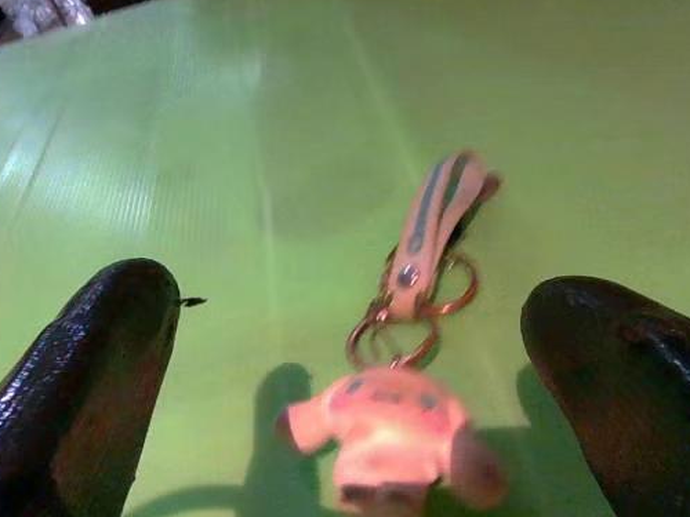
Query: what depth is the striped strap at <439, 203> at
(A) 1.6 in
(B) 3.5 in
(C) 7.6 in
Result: (C)
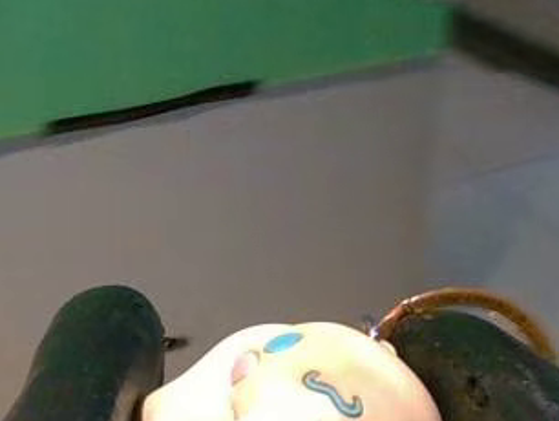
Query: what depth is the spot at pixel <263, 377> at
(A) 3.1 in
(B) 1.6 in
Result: (A)
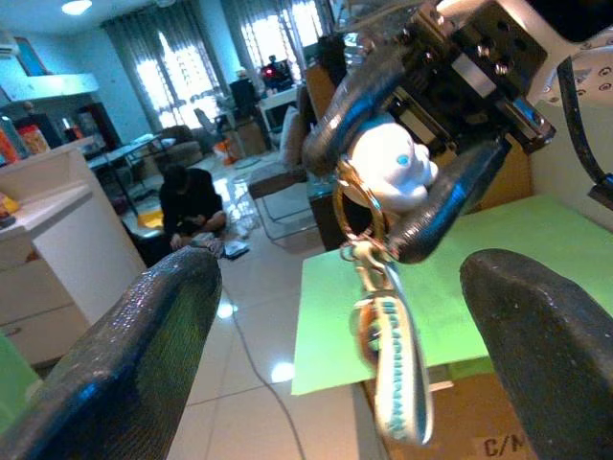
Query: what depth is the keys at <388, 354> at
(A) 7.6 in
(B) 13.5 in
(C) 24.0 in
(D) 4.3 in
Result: (D)
